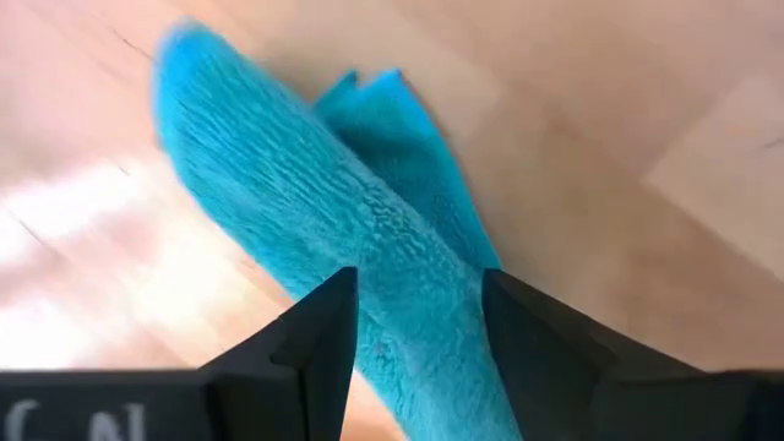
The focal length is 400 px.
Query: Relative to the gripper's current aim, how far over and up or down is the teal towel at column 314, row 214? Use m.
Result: Left: 0.037 meters, up: 0.011 meters
